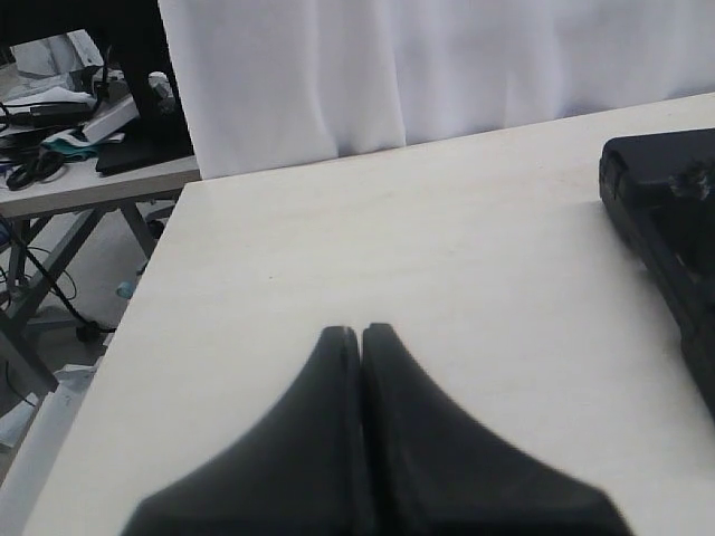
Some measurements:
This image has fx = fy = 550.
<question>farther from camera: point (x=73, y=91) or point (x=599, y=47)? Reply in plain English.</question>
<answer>Point (x=73, y=91) is farther.</answer>
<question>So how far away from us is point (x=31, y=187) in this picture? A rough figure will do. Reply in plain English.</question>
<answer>Somewhere near 780mm.</answer>
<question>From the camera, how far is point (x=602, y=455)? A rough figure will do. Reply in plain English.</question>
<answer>Point (x=602, y=455) sits about 297mm away.</answer>
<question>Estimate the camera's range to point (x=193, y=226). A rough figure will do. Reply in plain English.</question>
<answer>It's 593mm away.</answer>
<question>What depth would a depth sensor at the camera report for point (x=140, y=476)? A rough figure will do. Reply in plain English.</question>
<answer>334mm or so.</answer>
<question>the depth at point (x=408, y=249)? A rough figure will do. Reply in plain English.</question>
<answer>About 490mm from the camera.</answer>
